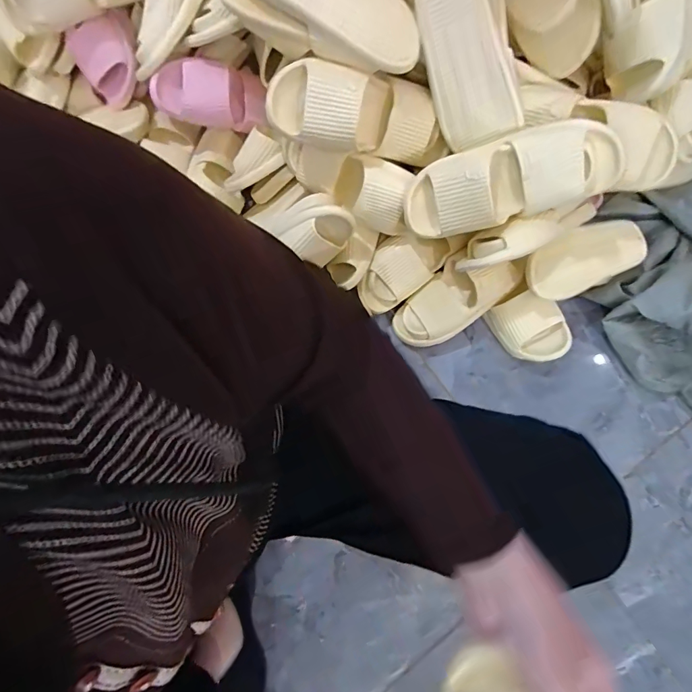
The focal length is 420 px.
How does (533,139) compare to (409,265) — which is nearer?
(533,139)

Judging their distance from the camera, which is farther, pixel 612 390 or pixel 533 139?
pixel 612 390

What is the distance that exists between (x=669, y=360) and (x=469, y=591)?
0.710m

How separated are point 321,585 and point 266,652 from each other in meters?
0.134

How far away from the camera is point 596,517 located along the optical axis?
0.393 metres

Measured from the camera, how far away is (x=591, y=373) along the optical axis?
0.775m

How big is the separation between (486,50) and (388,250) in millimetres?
303

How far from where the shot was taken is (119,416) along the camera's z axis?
11.2 cm

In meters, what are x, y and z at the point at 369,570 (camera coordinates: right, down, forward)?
(0.040, 0.386, 0.717)

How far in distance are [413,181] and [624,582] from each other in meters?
0.756

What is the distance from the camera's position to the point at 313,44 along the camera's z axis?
0.560 m

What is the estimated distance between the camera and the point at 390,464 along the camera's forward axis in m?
0.337

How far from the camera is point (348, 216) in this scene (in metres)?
0.637

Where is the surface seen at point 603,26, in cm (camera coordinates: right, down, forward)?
(35.6, -44.2, 57.9)

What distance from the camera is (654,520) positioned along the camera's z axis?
729 mm

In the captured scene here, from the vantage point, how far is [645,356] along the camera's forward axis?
0.748m

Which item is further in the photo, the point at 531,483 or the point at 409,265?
the point at 409,265

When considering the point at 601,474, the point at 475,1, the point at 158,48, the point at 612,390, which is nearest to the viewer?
the point at 601,474

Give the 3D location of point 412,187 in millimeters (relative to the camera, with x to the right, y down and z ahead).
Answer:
(98, -233, 614)

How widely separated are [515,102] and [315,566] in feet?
2.576

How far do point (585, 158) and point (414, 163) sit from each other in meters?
0.239

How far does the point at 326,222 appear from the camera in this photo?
2.123 feet

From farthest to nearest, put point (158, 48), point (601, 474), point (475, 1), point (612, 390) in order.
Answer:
point (612, 390), point (158, 48), point (475, 1), point (601, 474)
